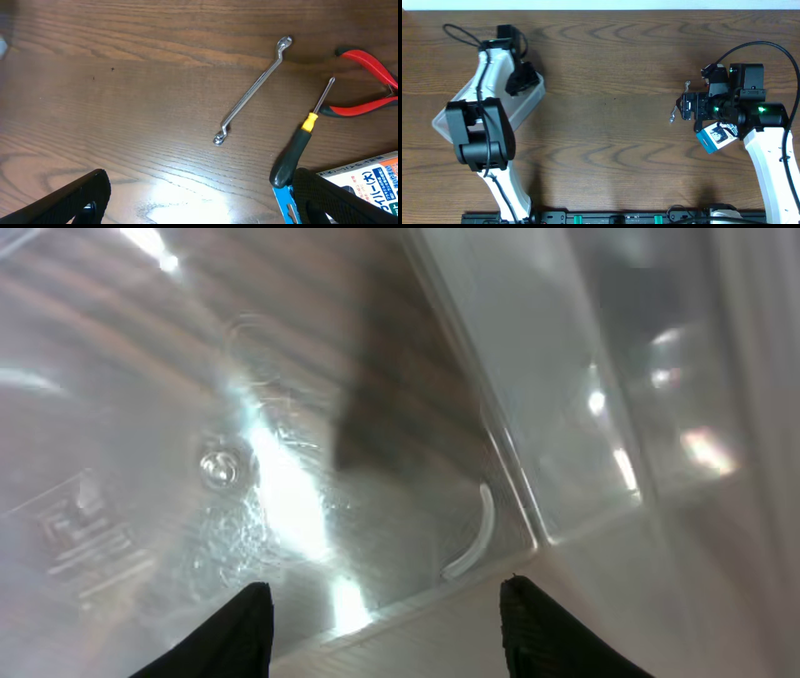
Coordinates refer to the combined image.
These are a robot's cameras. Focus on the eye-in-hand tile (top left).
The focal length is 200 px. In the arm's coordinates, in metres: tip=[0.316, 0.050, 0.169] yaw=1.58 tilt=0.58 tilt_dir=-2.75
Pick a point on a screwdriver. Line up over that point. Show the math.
Screwdriver: pixel (298, 146)
Going straight down, the gripper lands at: (229, 150)
Error right in the image: about 0.083 m
Error up in the image: about 0.008 m
Image right, in the arm's axes = (cos(yaw), sin(yaw)) = (cos(1.58), sin(1.58)) = (-0.009, 1.000)
Image up, in the arm's axes = (-sin(yaw), cos(yaw)) = (-1.000, -0.009)
Move = error right * image right + error up * image up = 0.083 * (-0.009, 1.000) + 0.008 * (-1.000, -0.009) = (-0.009, 0.083) m
New position = tip + move = (0.316, 0.050) + (-0.009, 0.083) = (0.307, 0.133) m
Distance to move = sqrt((-0.009)^2 + 0.083^2) = 0.083 m
Lined up before moving (within 0.02 m)? 0.083 >= 0.02, so no
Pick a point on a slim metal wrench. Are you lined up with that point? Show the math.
Slim metal wrench: pixel (252, 92)
Going straight down, the gripper lands at: (229, 150)
Error right in the image: about 0.032 m
Error up in the image: about 0.078 m
Image right, in the arm's axes = (cos(yaw), sin(yaw)) = (cos(1.58), sin(1.58)) = (-0.009, 1.000)
Image up, in the arm's axes = (-sin(yaw), cos(yaw)) = (-1.000, -0.009)
Move = error right * image right + error up * image up = 0.032 * (-0.009, 1.000) + 0.078 * (-1.000, -0.009) = (-0.078, 0.031) m
New position = tip + move = (0.316, 0.050) + (-0.078, 0.031) = (0.238, 0.081) m
Distance to move = sqrt((-0.078)^2 + 0.031^2) = 0.084 m
Lined up (within 0.02 m)? 0.084 >= 0.02, so no
